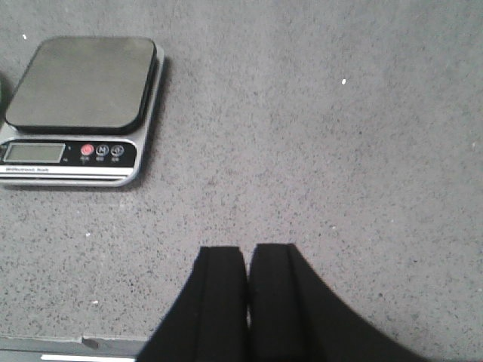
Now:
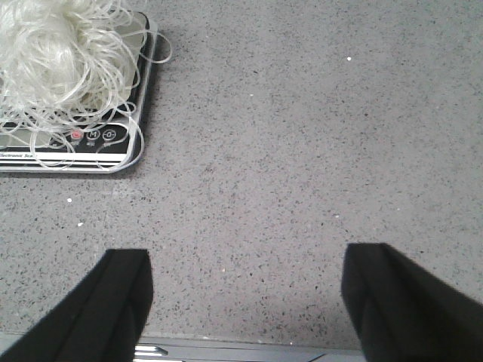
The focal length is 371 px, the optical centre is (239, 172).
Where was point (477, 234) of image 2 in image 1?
[468, 245]
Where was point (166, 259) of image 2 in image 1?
[170, 267]
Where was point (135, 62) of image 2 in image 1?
[142, 86]
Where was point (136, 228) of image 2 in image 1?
[141, 238]
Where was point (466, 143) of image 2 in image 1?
[456, 159]
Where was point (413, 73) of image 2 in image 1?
[404, 95]
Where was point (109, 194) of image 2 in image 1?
[115, 206]
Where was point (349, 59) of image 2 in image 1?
[343, 82]
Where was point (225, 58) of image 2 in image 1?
[227, 81]
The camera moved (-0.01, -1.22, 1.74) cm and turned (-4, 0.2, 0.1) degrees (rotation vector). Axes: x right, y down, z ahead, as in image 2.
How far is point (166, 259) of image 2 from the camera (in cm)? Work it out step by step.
Same point in image 1: (170, 267)
Lens distortion: small
Corrected for the turn = (170, 267) rotated by (4, -0.2, -0.1) degrees = (170, 240)
Parallax in y = 240 - 259 = -19 px
Pixels from centre = 240 - 172 = 68 px
Depth = (focal length * move down - pixels from centre * move ahead) / parallax = (371 * (-1.22) - 68 * 1.74) / (-19) = (-452.62 - 118.32) / (-19) = -570.94 / (-19) = 30.0 cm
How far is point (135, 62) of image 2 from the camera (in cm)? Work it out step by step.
Same point in image 1: (142, 86)
Lens distortion: small
Corrected for the turn = (142, 86) rotated by (4, -0.2, -0.1) degrees = (139, 58)
Parallax in x = 139 - 135 = 4 px, too small to triangulate
Estimated depth: about 37.0 cm
